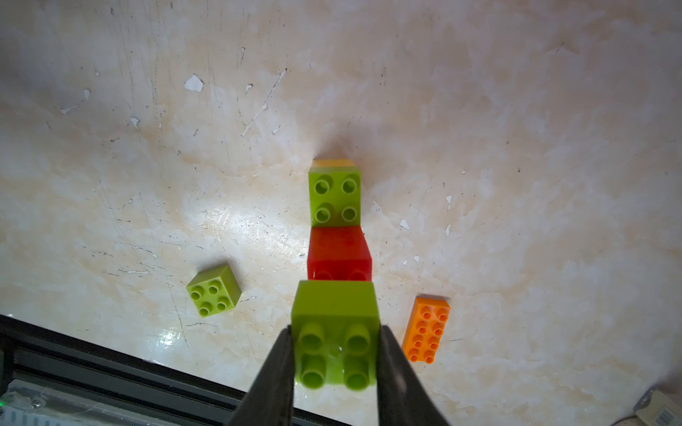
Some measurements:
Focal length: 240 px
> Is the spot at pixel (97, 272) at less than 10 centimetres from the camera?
nope
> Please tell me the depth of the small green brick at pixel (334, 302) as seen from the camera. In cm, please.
roughly 9.0 centimetres
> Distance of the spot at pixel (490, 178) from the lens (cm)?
roughly 20.7 centimetres
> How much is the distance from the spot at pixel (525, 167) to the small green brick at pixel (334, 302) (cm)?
roughly 21.2 centimetres
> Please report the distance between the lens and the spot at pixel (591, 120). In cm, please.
roughly 19.6 centimetres
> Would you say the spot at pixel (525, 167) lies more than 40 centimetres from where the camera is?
nope
